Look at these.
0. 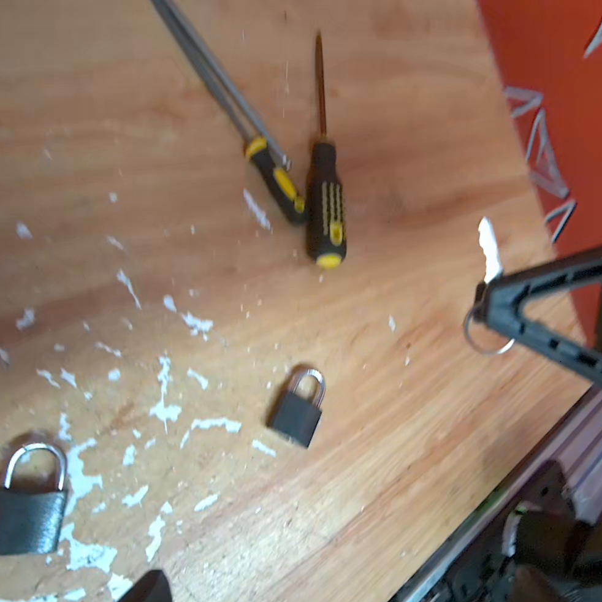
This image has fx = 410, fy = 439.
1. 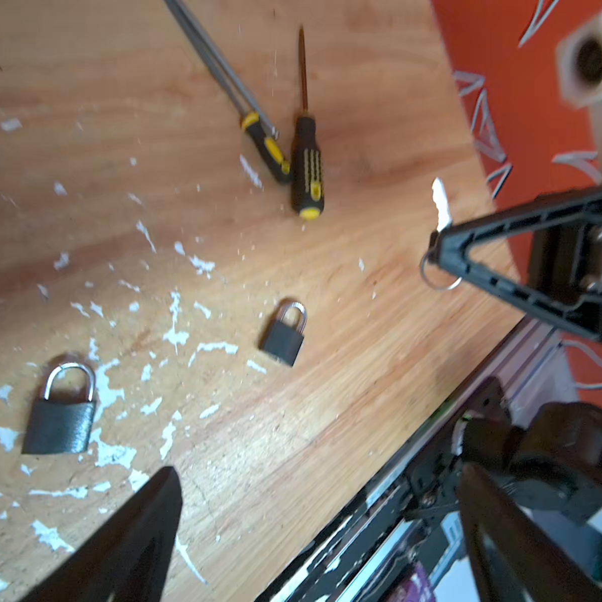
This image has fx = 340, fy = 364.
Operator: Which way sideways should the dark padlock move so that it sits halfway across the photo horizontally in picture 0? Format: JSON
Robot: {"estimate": "right"}
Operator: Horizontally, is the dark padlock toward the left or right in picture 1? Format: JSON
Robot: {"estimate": "left"}
